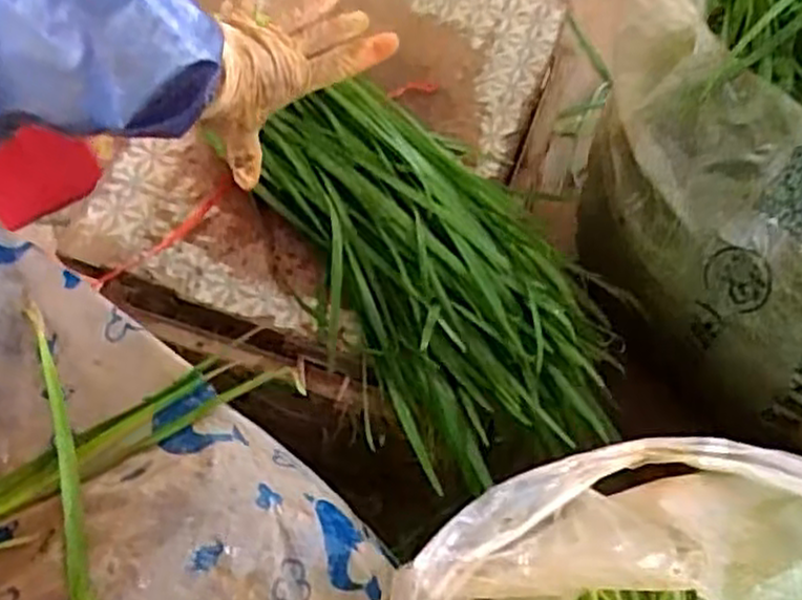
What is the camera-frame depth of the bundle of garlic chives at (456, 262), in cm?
60.0
